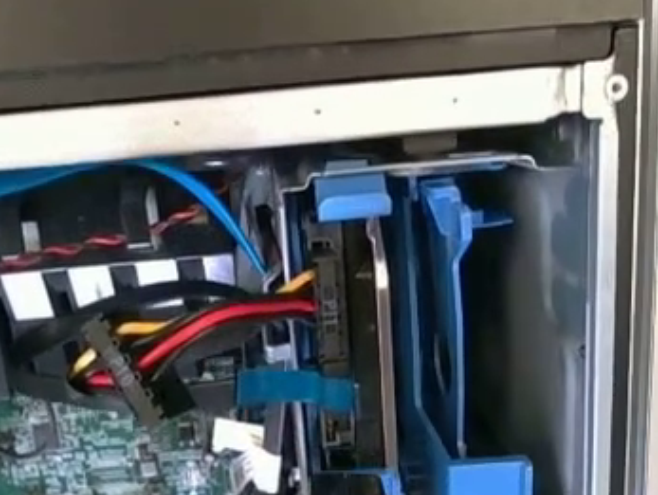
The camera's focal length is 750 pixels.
Prompt: How far does the camera sit from the disk at (366, 336)? Answer in centimeters. Digits only.
Response: 18.4

Prompt: Depth to pixel (48, 476), please. Answer in centimeters. Digits only.
Response: 32.3

Prompt: What distance separates pixel (315, 311) from the camera? Answer in centimeters. Digits only.
Response: 17.2

Prompt: what depth is pixel (499, 194) at
Answer in centimeters. Digits only.
Response: 22.1

